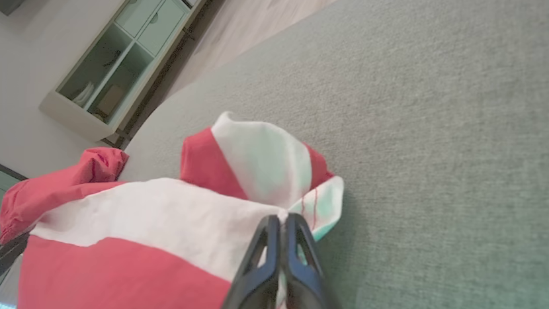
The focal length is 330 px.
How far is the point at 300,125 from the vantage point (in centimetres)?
20.8

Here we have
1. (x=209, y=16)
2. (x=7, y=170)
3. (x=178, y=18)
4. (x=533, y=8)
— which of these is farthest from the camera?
(x=209, y=16)

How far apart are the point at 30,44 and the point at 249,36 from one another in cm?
131.7

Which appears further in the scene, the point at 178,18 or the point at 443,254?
the point at 178,18

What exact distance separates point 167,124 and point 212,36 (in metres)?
1.951

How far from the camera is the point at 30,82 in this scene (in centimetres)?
195.1

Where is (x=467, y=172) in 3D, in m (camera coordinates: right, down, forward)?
(0.070, 0.006, 0.117)

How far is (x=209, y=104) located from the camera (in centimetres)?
36.3

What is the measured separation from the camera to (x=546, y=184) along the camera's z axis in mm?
98

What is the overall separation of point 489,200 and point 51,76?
7.968ft

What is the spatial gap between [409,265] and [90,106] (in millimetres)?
2211

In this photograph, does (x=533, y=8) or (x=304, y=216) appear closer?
(x=304, y=216)

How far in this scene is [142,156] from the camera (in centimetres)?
42.8

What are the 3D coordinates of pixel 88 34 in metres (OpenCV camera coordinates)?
(-1.189, -0.759, 2.193)

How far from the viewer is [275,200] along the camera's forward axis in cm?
14.0

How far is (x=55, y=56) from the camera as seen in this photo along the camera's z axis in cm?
205.5

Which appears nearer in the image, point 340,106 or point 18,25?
point 340,106

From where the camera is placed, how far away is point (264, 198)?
0.462 ft

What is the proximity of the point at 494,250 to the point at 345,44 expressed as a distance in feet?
0.570

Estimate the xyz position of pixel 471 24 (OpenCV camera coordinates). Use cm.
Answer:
(9.4, -6.2, 16.2)

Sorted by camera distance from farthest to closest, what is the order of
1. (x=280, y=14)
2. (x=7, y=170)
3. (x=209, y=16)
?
(x=209, y=16) → (x=7, y=170) → (x=280, y=14)

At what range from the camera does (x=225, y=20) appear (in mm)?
2224

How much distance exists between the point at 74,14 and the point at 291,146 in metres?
2.520
